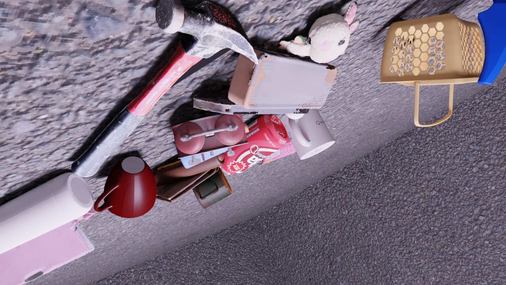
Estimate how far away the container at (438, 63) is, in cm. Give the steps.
Endpoints: (432, 16), (432, 125)
Physical size ≈ 18.2 cm
Size in pixels = 125 - 16 = 109 px
Focal length ≈ 360 px
Depth = focal length · physical size / size in pixels = 360 · 18.2 / 109 = 60.1 cm
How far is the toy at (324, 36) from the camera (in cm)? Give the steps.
Endpoints: (279, 48), (355, 2)
Physical size ≈ 11.6 cm
Size in pixels = √((355 - 279)² + (48 - 2)²) = 89 px
Depth = focal length · physical size / size in pixels = 360 · 11.6 / 89 = 46.9 cm
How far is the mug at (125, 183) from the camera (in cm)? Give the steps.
Endpoints: (95, 201), (155, 201)
Physical size ≈ 9.8 cm
Size in pixels = 155 - 95 = 60 px
Depth = focal length · physical size / size in pixels = 360 · 9.8 / 60 = 58.8 cm
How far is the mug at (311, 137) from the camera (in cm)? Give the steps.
Endpoints: (285, 114), (308, 158)
Physical size ≈ 10.4 cm
Size in pixels = √((308 - 285)² + (158 - 114)²) = 50 px
Depth = focal length · physical size / size in pixels = 360 · 10.4 / 50 = 74.9 cm
